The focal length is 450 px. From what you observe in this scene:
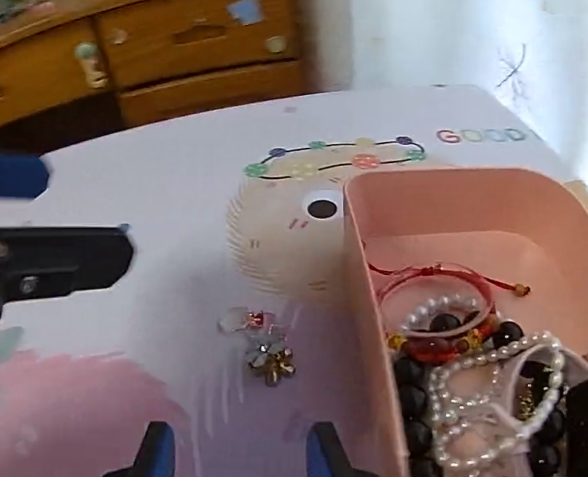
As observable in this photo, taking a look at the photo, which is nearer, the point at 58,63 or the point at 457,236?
the point at 457,236

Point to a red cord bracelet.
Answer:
[432, 276]

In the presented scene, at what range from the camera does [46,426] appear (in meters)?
0.18

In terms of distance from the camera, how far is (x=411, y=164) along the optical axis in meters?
0.31

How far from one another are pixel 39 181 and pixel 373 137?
24.9 cm

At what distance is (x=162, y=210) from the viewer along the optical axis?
28.8cm

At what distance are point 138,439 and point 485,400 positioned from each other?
0.15 metres

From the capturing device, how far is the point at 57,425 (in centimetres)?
17.7

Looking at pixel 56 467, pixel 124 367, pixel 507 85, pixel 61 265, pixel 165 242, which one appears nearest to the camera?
pixel 61 265

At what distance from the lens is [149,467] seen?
0.277 ft

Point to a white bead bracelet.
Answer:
[458,428]

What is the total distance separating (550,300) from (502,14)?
273 millimetres

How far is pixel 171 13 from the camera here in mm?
679

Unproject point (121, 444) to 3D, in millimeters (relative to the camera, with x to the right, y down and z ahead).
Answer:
(-75, 89, 170)

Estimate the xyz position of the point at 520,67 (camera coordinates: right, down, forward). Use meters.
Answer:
(0.199, -0.157, 0.339)

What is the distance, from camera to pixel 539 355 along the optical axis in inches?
6.13

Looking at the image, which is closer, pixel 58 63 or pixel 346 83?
pixel 346 83

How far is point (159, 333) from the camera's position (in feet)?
0.70

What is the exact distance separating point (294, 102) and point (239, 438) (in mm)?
300

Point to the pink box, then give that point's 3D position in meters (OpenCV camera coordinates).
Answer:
[517,194], at (0.126, -0.029, 0.232)
